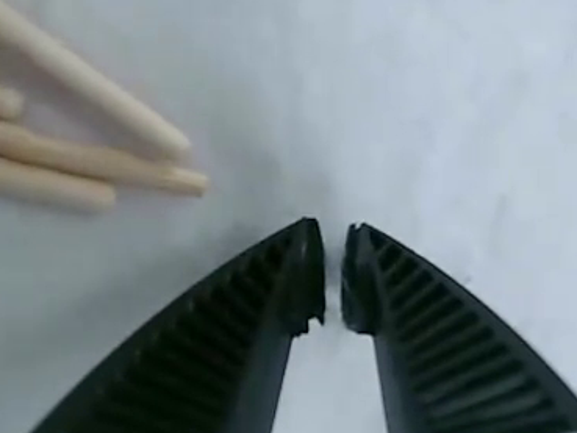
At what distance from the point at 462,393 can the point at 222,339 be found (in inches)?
1.37

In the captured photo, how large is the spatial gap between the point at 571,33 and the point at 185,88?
86 millimetres

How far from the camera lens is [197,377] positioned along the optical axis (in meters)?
0.10

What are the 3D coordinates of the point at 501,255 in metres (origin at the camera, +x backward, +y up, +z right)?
(-0.158, -0.009, 0.048)

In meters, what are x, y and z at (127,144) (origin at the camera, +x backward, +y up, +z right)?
(-0.133, 0.013, -0.029)

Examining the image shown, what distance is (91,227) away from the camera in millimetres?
139

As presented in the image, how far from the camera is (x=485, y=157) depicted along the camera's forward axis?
0.15 meters

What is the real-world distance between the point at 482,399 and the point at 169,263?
0.247 ft

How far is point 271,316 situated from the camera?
0.362 feet

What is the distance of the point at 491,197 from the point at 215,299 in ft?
0.24

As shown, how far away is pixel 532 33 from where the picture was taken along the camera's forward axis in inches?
5.86

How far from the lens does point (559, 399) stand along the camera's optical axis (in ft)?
0.29

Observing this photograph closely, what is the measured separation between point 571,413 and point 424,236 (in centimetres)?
6.9

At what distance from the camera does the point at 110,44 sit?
0.422 feet

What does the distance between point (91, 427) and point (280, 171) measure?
0.216ft

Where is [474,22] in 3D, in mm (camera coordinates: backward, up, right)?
(-145, 41, 39)

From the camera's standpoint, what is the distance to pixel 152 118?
5.08 inches

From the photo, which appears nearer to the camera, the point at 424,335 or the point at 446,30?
the point at 424,335

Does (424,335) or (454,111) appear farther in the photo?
(454,111)

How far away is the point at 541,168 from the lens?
156 mm

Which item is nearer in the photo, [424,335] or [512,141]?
[424,335]
